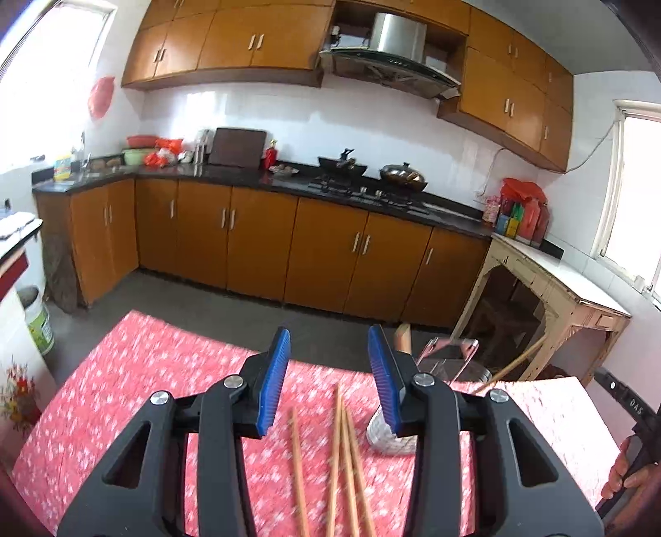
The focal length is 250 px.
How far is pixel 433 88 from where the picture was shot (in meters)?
1.25

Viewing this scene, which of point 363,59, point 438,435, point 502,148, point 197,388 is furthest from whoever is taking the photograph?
point 502,148

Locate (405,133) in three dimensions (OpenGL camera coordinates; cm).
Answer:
(55.9, 98.9, -162.8)

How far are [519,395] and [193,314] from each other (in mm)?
1542

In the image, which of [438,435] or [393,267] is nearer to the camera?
[438,435]

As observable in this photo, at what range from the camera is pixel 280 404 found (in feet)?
1.11

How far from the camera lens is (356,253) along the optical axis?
141.9cm

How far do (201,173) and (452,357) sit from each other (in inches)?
61.44

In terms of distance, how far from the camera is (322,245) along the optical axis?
1.41m

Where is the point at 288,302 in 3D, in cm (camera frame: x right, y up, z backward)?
(-25.6, -21.2, -157.9)

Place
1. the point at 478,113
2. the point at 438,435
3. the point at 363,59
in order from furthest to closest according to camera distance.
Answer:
the point at 478,113 → the point at 363,59 → the point at 438,435

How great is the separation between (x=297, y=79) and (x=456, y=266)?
1606mm

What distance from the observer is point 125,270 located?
1349 mm

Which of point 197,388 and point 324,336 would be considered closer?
point 197,388

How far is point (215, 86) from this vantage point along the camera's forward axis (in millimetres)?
1495

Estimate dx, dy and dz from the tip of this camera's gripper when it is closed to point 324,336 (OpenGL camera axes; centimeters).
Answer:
(-3.0, -36.0, -132.6)

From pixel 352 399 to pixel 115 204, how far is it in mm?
1655

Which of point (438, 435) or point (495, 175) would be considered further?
point (495, 175)

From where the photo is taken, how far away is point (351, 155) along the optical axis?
1.72 metres

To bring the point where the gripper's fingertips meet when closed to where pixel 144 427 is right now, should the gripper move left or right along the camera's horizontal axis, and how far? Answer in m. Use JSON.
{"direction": "left", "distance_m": 0.056}

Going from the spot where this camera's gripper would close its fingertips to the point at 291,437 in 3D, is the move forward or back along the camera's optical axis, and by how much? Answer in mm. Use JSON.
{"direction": "forward", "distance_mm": 160}

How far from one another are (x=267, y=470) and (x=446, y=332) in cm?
171.1

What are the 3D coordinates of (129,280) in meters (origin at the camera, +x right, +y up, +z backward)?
(-1.409, -0.087, -1.387)

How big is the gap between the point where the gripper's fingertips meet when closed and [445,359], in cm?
24.4

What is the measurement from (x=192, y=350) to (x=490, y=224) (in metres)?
2.13

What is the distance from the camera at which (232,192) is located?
1287mm

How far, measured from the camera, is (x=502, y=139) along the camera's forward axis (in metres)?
1.40
